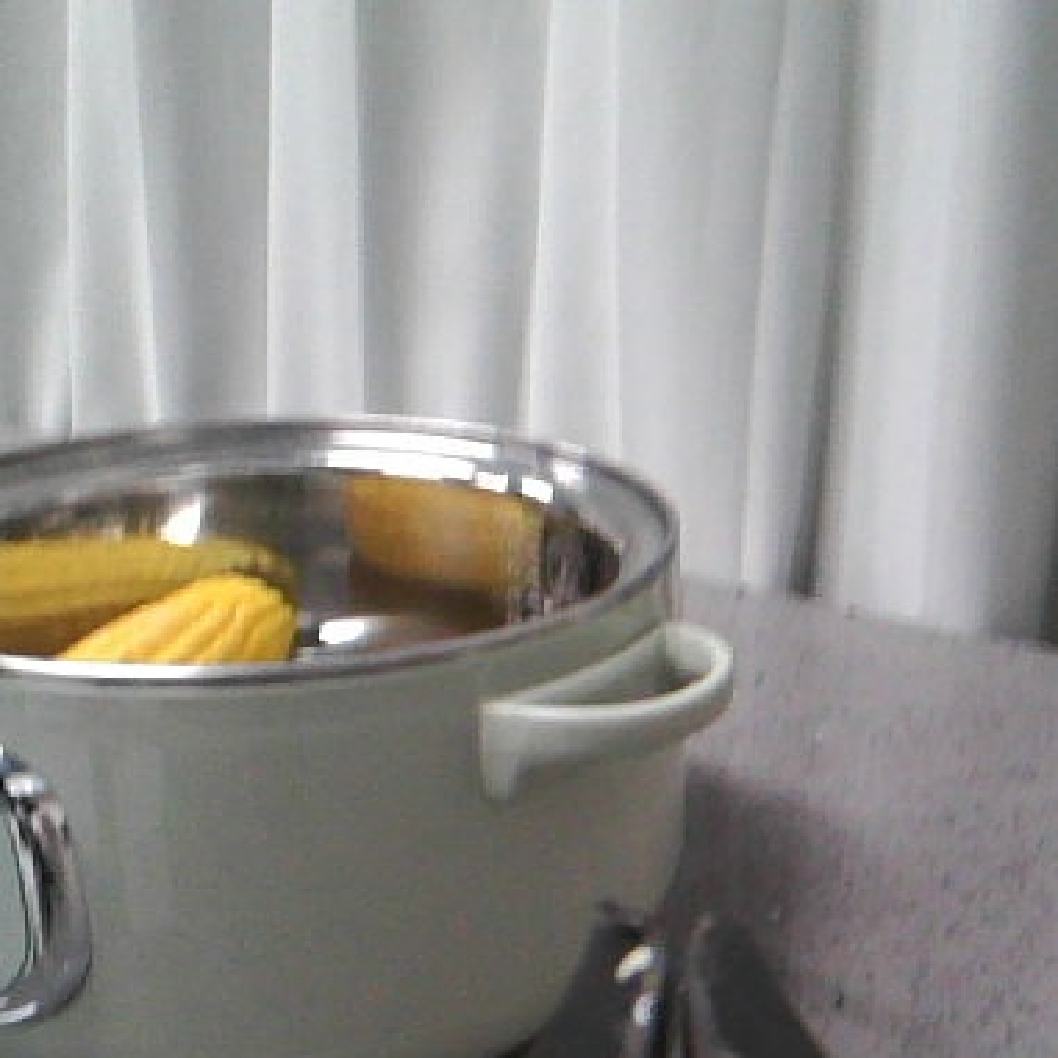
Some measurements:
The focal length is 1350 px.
Operator: Tell me the distance between the pot at <226, 889> and the yellow corn at <473, 540>. (Unit: inches) Round it.
Robot: Somewhere around 8 in.
Operator: For this image, determine the depth of the pot. (Unit: inches) Round it.
Robot: Around 12 in.
Operator: Is the breadth of the yellow corn at <473, 540> smaller than 3 in?
Robot: yep
Operator: The yellow corn at <473, 540> is how far from the camera, in inches? Round it.
Robot: I'd estimate 20 in.
